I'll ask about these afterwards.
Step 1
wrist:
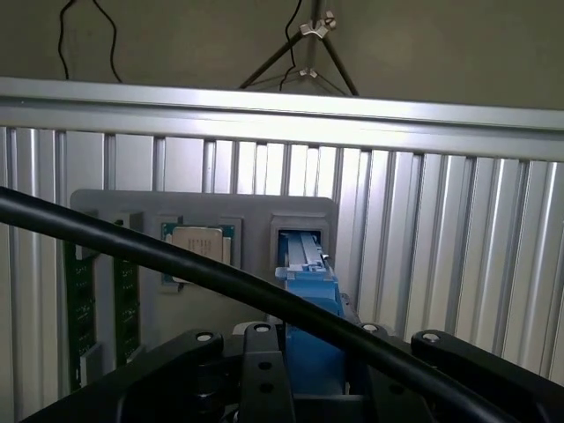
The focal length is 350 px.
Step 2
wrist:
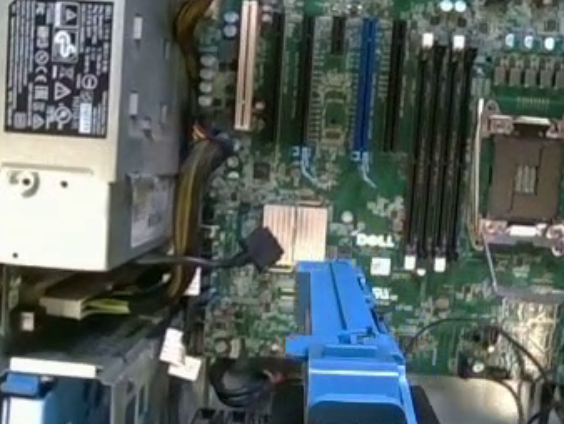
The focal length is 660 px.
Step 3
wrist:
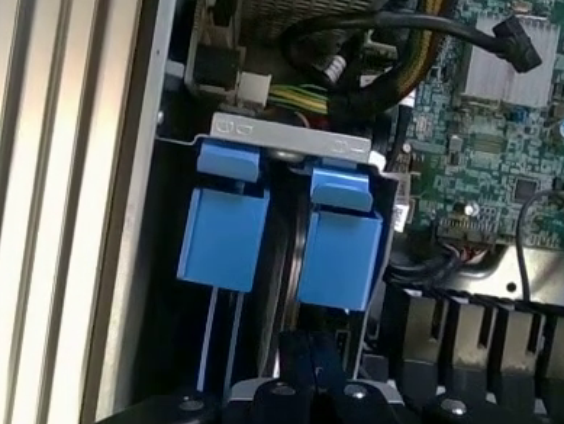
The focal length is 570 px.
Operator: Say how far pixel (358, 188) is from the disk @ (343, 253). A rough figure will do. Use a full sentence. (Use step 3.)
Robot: Pixel (358, 188) and the disk @ (343, 253) are 2 centimeters apart.
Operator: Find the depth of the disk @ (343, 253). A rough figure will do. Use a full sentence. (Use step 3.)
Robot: The camera sees the disk @ (343, 253) at a depth of 16 centimeters.
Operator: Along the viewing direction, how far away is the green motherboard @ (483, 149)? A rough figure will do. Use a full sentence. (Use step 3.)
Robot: Measured from the camera, the green motherboard @ (483, 149) is 30 centimeters away.
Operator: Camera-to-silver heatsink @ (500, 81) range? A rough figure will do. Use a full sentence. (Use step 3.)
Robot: From the lens, the silver heatsink @ (500, 81) is about 29 centimeters away.
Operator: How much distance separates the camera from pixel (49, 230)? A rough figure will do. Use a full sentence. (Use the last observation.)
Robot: The camera is separated from pixel (49, 230) by 31 centimeters.
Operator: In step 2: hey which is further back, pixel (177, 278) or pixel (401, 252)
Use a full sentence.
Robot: Given pixel (177, 278) and pixel (401, 252), the farther one from the lens is pixel (401, 252).
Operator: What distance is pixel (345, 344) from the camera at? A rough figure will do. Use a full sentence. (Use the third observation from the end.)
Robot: The depth of pixel (345, 344) is 9 centimeters.
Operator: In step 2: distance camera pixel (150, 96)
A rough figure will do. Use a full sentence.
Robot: The camera sees pixel (150, 96) at a depth of 37 centimeters.
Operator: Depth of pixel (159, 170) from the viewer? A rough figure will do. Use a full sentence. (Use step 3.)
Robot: Measured from the camera, pixel (159, 170) is 16 centimeters away.
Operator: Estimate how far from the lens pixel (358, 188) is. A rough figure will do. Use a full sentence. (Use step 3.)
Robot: From the lens, pixel (358, 188) is about 16 centimeters away.
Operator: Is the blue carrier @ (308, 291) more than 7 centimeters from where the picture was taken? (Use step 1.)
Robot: Yes.
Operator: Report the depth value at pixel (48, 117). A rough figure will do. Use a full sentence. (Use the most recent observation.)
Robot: Along the camera's viewing axis, pixel (48, 117) is 31 centimeters out.
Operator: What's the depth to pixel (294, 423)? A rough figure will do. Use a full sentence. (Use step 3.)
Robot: Pixel (294, 423) sits 10 centimeters from the camera.
